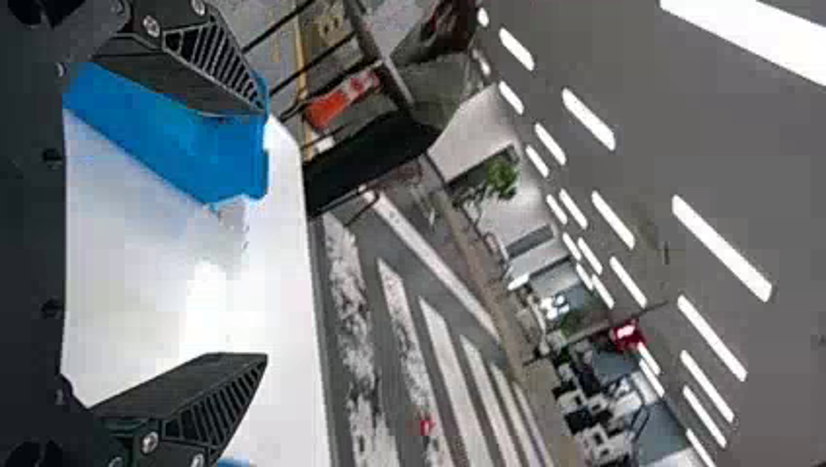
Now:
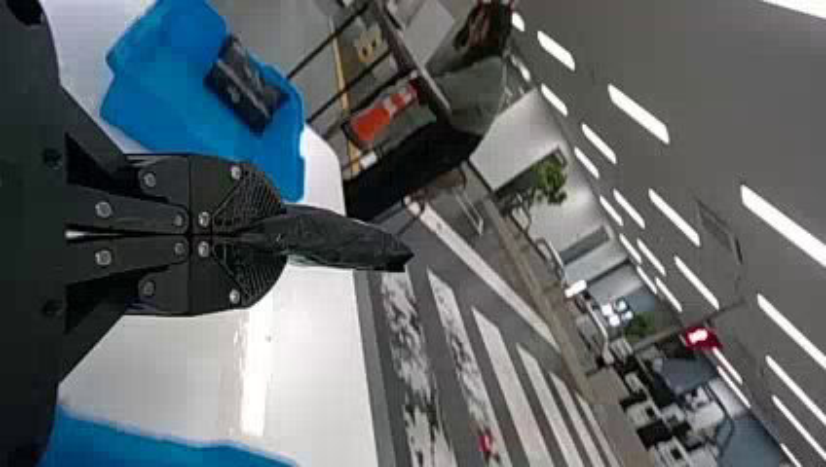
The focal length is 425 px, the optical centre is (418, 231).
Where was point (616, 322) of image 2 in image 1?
[553, 315]
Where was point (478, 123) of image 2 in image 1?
[438, 118]
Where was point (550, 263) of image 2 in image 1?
[496, 256]
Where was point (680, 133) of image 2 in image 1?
[624, 141]
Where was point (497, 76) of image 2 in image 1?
[460, 73]
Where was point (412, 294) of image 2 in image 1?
[361, 283]
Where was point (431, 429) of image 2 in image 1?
[373, 414]
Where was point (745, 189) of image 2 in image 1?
[677, 200]
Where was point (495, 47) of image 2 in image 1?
[460, 45]
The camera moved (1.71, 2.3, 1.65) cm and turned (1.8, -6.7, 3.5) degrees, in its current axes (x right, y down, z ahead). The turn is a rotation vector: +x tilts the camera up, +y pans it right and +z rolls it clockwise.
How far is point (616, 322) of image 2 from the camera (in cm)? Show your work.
Same point in image 1: (553, 315)
Lens distortion: small
Corrected for the turn = (553, 315) rotated by (-1.8, 6.7, -3.5) degrees = (617, 323)
Parallax in x = 617 - 616 = 1 px, too small to triangulate
Estimated depth ≈ 724.4 cm
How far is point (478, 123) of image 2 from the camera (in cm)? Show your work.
Same point in image 1: (438, 118)
Lens distortion: small
Corrected for the turn = (438, 118) rotated by (-1.8, 6.7, -3.5) degrees = (481, 128)
Parallax in y = 128 - 123 = 5 px, too small to triangulate
Estimated depth ≈ 220.6 cm
